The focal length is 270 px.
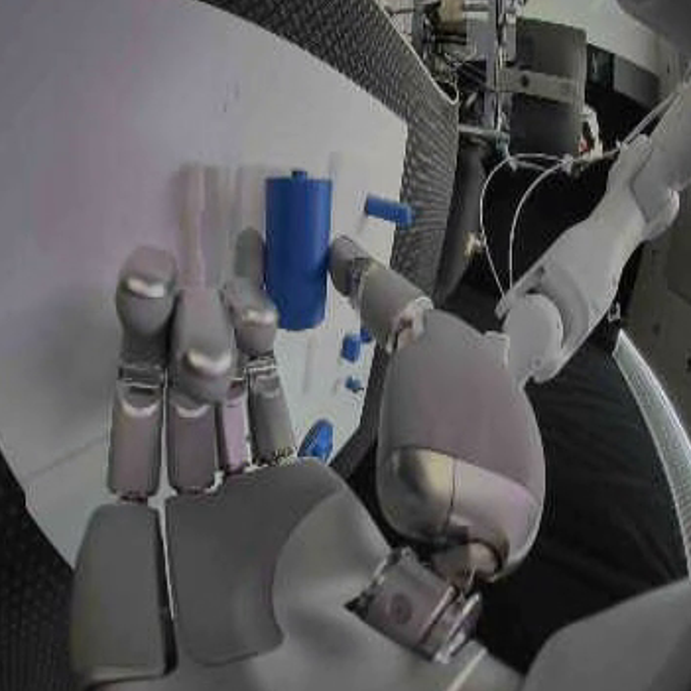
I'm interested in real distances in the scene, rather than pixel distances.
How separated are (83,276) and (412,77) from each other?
383 mm

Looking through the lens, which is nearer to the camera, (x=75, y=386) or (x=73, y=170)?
(x=73, y=170)

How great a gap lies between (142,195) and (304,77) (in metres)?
0.121

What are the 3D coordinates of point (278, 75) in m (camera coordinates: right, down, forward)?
(-0.035, -0.128, 0.119)

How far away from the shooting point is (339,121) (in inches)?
6.95

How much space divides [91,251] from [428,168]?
1.490 ft

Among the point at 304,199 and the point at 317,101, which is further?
the point at 317,101

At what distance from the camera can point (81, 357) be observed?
0.082 meters

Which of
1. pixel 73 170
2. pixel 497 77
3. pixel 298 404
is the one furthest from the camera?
pixel 497 77

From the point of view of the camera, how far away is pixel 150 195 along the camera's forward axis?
0.289ft

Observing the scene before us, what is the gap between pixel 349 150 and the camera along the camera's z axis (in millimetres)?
197

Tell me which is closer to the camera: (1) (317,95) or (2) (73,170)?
(2) (73,170)

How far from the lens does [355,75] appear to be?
0.600 feet

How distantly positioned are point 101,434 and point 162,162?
119 millimetres

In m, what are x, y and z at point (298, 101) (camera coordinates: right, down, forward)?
(-0.026, -0.126, 0.138)

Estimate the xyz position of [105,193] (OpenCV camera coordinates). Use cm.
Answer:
(-9.8, -4.9, 7.0)

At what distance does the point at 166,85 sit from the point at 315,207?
0.087 meters

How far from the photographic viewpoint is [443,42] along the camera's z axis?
0.795m

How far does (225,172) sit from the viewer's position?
116mm

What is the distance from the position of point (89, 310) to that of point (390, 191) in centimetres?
29.5

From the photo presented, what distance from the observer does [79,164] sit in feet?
0.185

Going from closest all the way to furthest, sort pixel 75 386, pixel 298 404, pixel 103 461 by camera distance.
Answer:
pixel 75 386, pixel 103 461, pixel 298 404

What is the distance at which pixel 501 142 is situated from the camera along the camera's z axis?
857 millimetres
